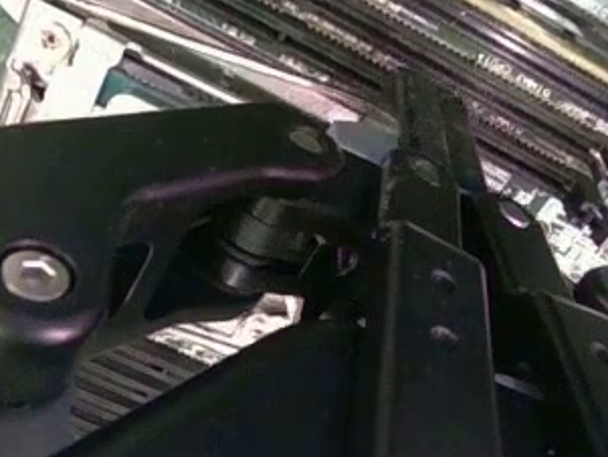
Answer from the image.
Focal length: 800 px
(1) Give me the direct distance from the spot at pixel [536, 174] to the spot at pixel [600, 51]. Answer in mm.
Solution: Best guess: 31 mm.
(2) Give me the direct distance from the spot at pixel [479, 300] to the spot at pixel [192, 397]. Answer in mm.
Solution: Best guess: 36 mm.
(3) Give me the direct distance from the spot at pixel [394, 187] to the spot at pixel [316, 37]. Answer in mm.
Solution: Best guess: 60 mm.
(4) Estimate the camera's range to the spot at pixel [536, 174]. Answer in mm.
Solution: About 173 mm.
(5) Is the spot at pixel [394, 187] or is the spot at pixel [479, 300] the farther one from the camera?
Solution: That would be the spot at pixel [394, 187].
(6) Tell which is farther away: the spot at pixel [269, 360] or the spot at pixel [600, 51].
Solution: It would be the spot at pixel [600, 51].
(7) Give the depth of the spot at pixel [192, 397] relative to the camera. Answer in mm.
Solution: It's roughly 74 mm from the lens.
